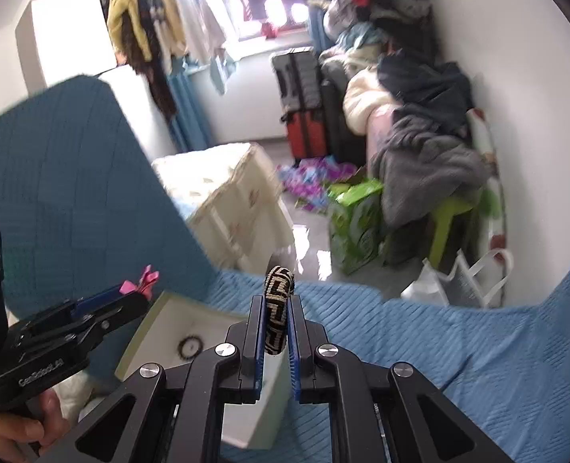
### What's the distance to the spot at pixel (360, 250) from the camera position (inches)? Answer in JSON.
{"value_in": 35.8}

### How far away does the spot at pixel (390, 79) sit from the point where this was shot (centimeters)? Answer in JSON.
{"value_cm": 74.3}

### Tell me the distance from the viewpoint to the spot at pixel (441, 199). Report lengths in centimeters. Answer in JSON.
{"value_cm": 52.7}

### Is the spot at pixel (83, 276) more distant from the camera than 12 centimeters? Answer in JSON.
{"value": true}

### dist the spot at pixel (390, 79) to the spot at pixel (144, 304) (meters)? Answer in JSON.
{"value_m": 1.008}

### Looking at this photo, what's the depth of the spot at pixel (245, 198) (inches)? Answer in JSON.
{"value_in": 28.4}

